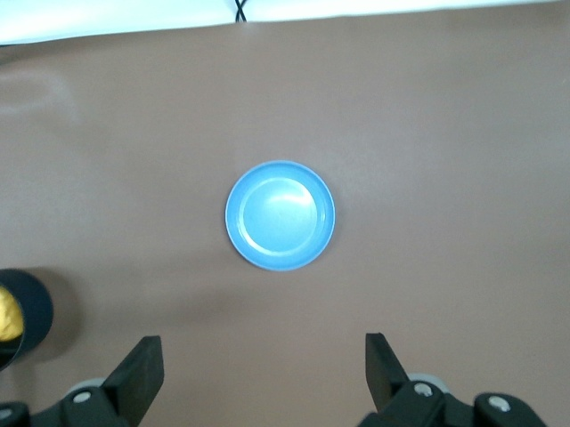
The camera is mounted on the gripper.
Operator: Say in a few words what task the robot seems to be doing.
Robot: tabletop pick-and-place
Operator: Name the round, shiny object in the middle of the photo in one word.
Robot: plate
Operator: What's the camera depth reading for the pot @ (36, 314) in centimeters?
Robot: I'd say 58.2 cm.
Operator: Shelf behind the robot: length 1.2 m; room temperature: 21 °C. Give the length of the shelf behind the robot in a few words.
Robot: 1.2 m
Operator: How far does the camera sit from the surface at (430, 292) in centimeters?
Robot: About 65.7 cm.
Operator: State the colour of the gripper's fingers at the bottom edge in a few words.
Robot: black
